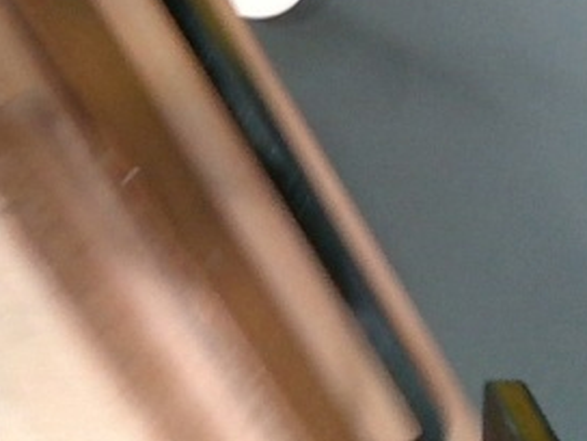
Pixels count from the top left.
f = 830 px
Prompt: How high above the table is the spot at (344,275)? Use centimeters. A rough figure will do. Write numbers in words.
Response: twenty-seven centimetres

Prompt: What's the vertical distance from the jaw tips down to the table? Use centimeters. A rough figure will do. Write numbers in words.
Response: thirty-two centimetres

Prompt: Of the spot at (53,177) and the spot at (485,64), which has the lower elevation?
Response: the spot at (485,64)

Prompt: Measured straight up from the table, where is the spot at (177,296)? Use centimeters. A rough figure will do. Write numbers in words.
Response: twenty-nine centimetres

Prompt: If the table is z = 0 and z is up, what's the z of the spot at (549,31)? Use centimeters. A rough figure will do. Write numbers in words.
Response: zero centimetres

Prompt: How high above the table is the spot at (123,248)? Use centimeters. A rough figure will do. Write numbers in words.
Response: twenty-nine centimetres

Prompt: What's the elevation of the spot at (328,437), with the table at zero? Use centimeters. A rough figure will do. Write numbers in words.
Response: twenty-seven centimetres

